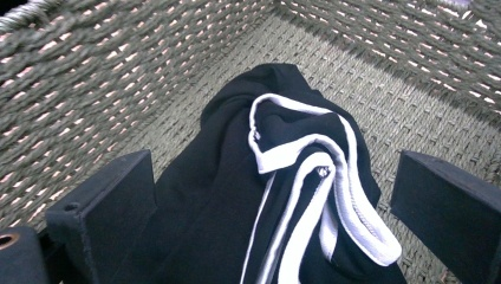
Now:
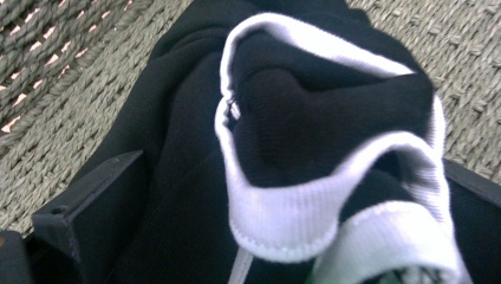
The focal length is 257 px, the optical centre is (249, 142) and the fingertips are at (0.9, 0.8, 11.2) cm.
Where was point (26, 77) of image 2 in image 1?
[132, 118]
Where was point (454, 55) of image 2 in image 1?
[373, 115]
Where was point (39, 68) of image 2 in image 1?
[138, 113]
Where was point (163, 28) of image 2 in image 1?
[208, 94]
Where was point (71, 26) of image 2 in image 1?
[159, 92]
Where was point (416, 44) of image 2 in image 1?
[353, 108]
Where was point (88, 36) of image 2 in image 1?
[164, 97]
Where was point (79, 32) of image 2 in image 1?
[162, 95]
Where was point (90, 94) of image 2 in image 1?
[163, 129]
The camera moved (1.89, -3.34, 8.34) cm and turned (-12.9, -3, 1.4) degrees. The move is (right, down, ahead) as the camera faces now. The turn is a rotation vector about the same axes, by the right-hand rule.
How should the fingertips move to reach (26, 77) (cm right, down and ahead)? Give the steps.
In image 1: (132, 118)
Lens distortion: small
Without the rotation = (132, 118) rotated by (12.9, 3, -1.4) degrees = (142, 61)
Disparity in x = 142 - 26 = 116 px
Pixels from centre = 142 - 249 = -107 px
Depth = (focal length × move right - pixels from centre × move ahead) / disparity = (257 × 1.89 - (-107) × 8.34) / 116 = (485.73 - (-892.38)) / 116 = 1378.11 / 116 = 11.9 cm
Right of the camera = (x - centre x) × depth / focal length = (26 - 249) × 11.9 / 257 = -10.3 cm
Down from the camera = (y - centre y) × depth / focal length = (77 - 142) × 11.9 / 257 = -3.0 cm
Offset = (right, down, depth) - fingertips = (-10.3, -3.0, 11.9) - (0.9, 0.8, 11.2) = (-11.2, -3.8, 0.7) cm
If I closed now, would that point be between the fingertips? no
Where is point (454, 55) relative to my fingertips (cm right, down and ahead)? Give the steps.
In image 1: (373, 115)
Lens distortion: small
Without the rotation = (373, 115) rotated by (12.9, 3, -1.4) degrees = (396, 49)
Disparity in x = 396 - 454 = -58 px
Pixels from centre = 396 - 249 = 147 px
Depth = (focal length × move right - pixels from centre × move ahead) / disparity = (257 × 1.89 - 147 × 8.34) / (-58) = (485.73 - 1225.98) / (-58) = -740.25 / (-58) = 12.8 cm
Right of the camera = (x - centre x) × depth / focal length = (454 - 249) × 12.8 / 257 = 10.2 cm
Down from the camera = (y - centre y) × depth / focal length = (55 - 142) × 12.8 / 257 = -4.3 cm
Offset = (right, down, depth) - fingertips = (10.2, -4.3, 12.8) - (0.9, 0.8, 11.2) = (9.3, -5.1, 1.6) cm
If I closed now, would that point be between the fingertips? no
